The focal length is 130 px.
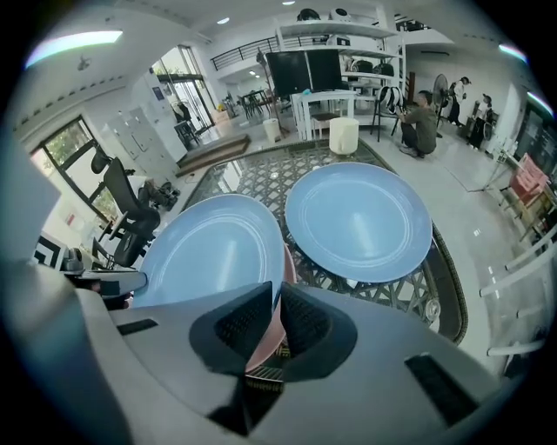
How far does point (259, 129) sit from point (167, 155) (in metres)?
2.129

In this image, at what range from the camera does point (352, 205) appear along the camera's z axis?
23.9 cm

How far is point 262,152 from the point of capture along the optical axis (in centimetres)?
47.6

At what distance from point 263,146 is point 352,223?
2.414m

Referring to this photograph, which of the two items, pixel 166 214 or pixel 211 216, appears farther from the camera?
pixel 166 214

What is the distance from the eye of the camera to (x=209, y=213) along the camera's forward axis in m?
0.174

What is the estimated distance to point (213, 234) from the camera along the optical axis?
6.50 inches

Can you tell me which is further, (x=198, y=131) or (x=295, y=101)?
(x=198, y=131)

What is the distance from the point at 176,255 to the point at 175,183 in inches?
122.38

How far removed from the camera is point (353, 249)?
192 mm

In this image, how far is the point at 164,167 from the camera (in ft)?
7.051

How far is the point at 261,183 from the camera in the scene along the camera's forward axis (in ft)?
1.184

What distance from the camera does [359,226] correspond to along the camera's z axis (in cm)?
21.4

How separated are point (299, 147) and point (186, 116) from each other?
15.676ft

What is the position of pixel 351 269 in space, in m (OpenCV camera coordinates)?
(0.098, 0.069, 0.161)

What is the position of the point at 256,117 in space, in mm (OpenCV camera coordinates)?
(-644, -2846, 3092)

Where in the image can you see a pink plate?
(264, 348)
